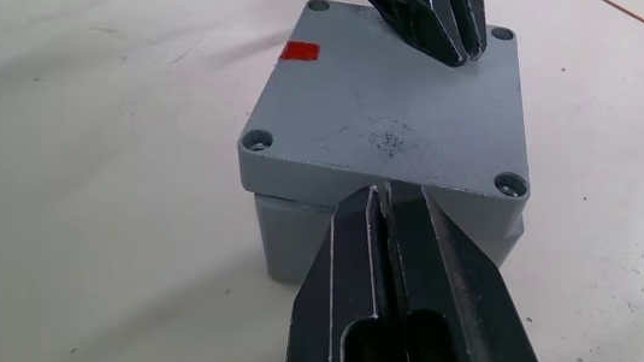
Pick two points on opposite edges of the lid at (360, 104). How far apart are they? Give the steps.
True size ~ 6.9 cm
Opposite edges: (256, 104), (520, 104)
Apparent size = 520 - 256 = 264 px
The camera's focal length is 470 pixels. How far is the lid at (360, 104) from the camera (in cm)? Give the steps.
Distance = focal length * true size / apparent size = 470 * 6.9 / 264 = 12.3 cm
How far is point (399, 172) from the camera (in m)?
0.104
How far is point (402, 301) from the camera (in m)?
0.066
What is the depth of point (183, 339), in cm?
14.0
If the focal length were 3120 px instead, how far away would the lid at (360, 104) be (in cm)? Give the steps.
Distance = focal length * true size / apparent size = 3120 * 6.9 / 264 = 81.5 cm
